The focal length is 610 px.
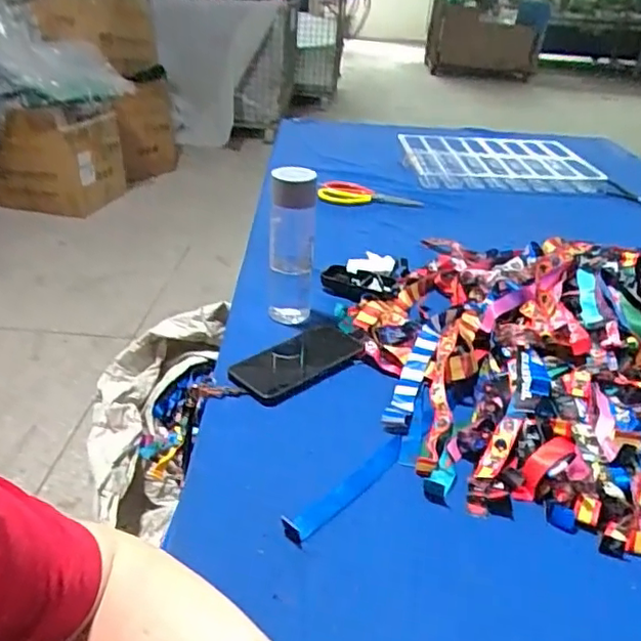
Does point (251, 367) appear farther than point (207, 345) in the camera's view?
No

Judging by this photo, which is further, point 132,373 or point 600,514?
point 132,373

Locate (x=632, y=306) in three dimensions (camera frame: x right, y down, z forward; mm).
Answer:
(361, -16, 706)

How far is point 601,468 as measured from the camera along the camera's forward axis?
559 millimetres

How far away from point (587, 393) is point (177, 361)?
94.5 cm

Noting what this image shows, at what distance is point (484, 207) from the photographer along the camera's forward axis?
140.6cm

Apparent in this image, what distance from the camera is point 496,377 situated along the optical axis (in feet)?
2.271

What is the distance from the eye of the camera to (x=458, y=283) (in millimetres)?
910

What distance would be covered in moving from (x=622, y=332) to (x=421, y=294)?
294 millimetres

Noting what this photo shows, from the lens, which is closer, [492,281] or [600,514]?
[600,514]

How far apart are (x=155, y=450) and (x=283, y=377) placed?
0.647 meters

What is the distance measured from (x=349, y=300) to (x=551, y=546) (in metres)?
0.431

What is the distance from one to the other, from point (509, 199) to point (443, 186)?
0.491 feet

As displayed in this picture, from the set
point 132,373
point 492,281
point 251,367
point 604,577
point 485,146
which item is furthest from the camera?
point 485,146

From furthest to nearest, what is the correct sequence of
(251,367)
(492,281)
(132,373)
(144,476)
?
(132,373)
(144,476)
(492,281)
(251,367)

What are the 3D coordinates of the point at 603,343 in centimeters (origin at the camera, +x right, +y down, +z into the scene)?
(30.9, 2.5, 66.5)

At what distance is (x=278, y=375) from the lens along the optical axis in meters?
0.709

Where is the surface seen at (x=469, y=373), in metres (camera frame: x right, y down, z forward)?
(0.166, 0.059, 0.678)

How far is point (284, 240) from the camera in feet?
2.637

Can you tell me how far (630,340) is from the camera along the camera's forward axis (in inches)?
26.10

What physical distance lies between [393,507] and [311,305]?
0.359 metres

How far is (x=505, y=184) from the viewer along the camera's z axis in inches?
53.78

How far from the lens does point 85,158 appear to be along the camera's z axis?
2.704m
